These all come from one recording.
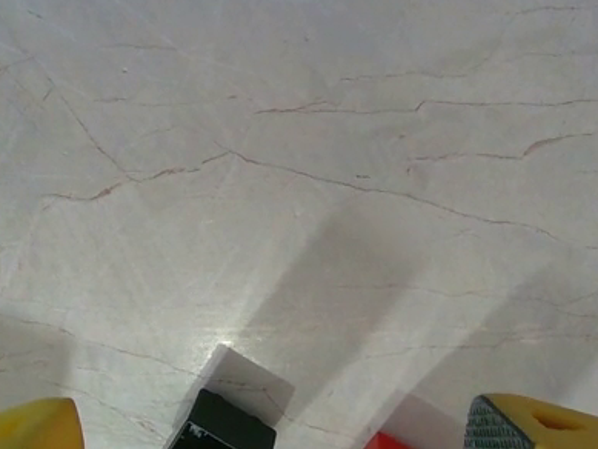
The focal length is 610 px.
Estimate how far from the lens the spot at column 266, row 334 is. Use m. 0.212
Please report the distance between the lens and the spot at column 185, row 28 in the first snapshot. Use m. 0.183
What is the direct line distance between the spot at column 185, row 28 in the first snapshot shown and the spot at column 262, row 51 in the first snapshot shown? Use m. 0.025
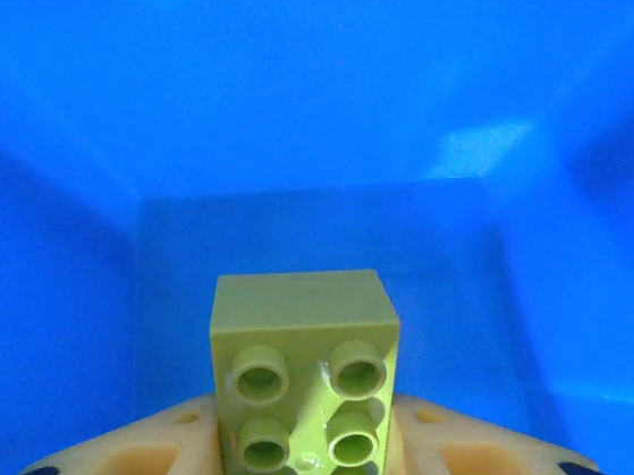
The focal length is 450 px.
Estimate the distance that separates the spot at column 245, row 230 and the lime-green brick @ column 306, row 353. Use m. 0.091
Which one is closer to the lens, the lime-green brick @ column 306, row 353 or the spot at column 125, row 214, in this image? lime-green brick @ column 306, row 353
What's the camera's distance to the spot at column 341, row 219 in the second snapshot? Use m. 0.159
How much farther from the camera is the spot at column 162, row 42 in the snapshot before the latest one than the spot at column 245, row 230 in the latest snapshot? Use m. 0.028
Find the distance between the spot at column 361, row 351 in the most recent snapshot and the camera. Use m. 0.070
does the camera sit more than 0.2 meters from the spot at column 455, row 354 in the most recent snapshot No.
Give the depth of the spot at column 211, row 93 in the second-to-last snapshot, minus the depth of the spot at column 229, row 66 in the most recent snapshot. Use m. 0.083
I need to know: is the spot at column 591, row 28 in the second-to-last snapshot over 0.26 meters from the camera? No.
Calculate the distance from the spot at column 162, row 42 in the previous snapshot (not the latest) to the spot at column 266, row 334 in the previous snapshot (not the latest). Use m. 0.104
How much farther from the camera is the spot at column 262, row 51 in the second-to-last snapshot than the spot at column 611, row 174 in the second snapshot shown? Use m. 0.079
